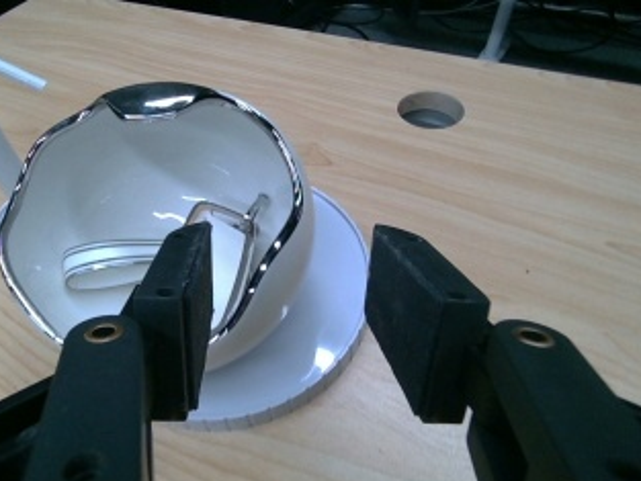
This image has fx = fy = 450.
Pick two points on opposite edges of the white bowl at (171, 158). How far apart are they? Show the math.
Real size: about 13.4 cm
Opposite edges: (13, 192), (311, 248)
Size in pixels = sqrt((311 - 13)^2 + (248 - 192)^2) = 303 px
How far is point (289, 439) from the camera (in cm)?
20.8
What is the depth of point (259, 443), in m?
0.21
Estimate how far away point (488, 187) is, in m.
0.29
